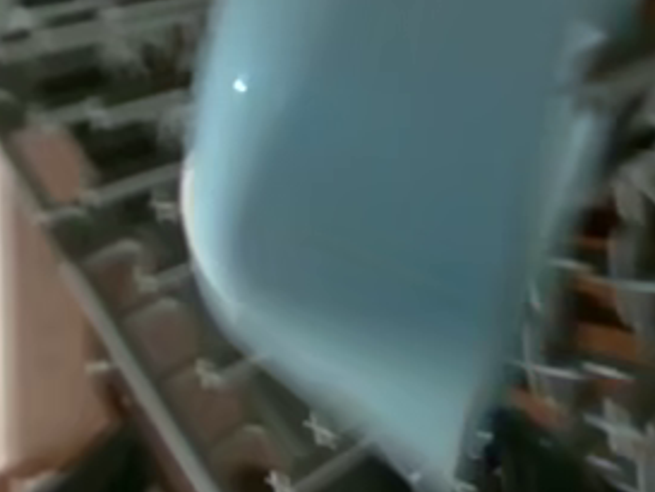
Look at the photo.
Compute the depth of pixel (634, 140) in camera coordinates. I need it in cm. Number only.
22.5
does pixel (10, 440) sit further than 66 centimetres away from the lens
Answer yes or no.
Yes
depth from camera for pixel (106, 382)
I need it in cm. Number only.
72.8
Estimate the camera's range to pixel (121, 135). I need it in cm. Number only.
45.0
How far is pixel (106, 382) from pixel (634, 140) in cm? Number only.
60.3
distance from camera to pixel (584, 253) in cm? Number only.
25.9
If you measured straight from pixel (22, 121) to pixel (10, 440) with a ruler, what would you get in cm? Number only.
96.4
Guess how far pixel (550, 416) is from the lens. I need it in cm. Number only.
30.1
